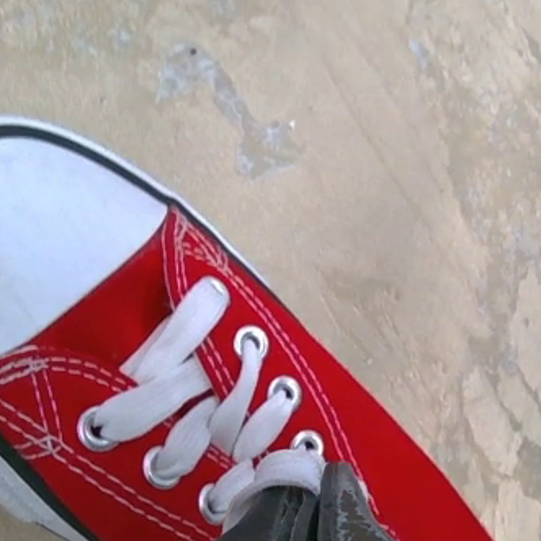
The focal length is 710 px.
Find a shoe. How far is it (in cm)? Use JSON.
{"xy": [126, 388], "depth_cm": 15.7}
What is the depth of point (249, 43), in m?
0.265
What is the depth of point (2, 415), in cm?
14.4
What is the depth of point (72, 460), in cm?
14.8
